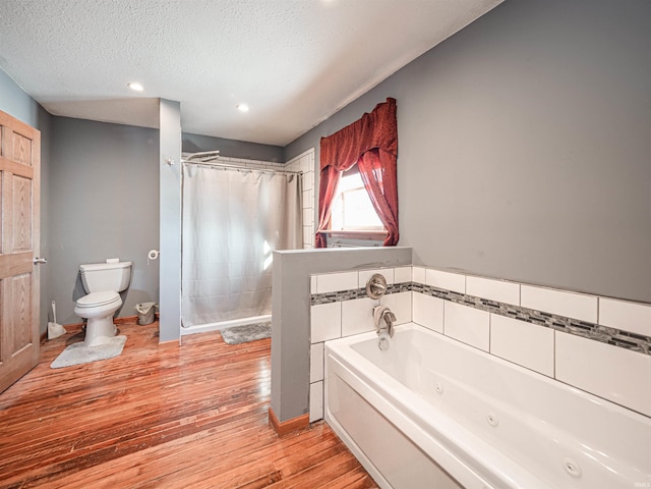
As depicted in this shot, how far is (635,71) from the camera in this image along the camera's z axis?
40.8 inches

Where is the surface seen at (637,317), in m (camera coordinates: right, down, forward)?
(1.16, 0.27, 1.03)

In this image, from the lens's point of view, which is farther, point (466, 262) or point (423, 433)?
point (466, 262)

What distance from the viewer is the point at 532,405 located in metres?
1.26

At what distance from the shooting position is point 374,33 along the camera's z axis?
1.70 meters

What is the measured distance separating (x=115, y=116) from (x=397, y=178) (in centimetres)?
311

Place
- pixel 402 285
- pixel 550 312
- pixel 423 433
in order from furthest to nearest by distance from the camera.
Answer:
pixel 402 285 → pixel 550 312 → pixel 423 433

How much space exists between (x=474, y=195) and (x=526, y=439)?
3.98 ft

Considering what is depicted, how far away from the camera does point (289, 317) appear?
1534 mm

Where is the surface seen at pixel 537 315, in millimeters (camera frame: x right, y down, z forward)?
(1000, 333, 1301)

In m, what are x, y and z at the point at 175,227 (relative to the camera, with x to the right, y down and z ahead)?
(-1.47, -0.16, 2.71)

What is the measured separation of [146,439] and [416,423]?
4.76ft

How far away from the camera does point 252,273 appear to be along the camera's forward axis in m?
3.27

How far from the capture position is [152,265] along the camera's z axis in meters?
3.41

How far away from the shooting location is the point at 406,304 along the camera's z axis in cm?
195

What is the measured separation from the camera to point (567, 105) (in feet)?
3.98

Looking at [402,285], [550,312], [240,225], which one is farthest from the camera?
[240,225]

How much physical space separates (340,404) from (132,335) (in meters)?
2.54

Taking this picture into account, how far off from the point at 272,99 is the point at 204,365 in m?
2.45

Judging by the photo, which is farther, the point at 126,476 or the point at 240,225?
the point at 240,225

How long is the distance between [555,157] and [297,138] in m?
3.03

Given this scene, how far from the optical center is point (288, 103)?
269cm

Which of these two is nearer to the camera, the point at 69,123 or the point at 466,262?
the point at 466,262
